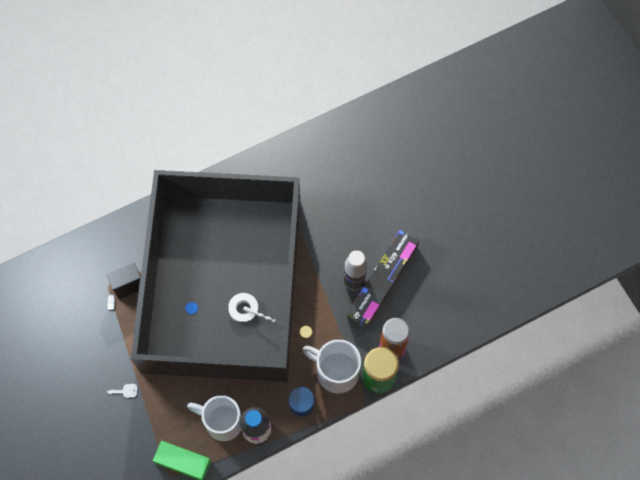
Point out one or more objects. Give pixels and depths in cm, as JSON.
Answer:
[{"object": "bottle", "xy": [355, 271], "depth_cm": 216.5}, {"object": "mug", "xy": [336, 365], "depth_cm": 220.8}]

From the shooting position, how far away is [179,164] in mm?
3288

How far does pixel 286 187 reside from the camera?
2255 millimetres

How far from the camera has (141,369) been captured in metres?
2.173

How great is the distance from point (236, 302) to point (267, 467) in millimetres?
885

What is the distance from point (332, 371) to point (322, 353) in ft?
0.218

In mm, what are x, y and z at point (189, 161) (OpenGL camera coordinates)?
(-395, 238, -3291)

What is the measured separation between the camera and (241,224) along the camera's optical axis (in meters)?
2.317

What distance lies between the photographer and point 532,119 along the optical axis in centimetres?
240.8

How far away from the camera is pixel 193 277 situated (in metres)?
2.276

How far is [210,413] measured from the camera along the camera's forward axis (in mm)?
2171

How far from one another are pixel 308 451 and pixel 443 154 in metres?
1.025

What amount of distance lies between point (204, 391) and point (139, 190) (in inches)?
47.15

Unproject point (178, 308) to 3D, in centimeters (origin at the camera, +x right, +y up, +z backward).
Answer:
(-29.3, -14.2, -225.2)

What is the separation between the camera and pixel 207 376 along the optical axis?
2197 mm

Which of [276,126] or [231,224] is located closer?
[231,224]
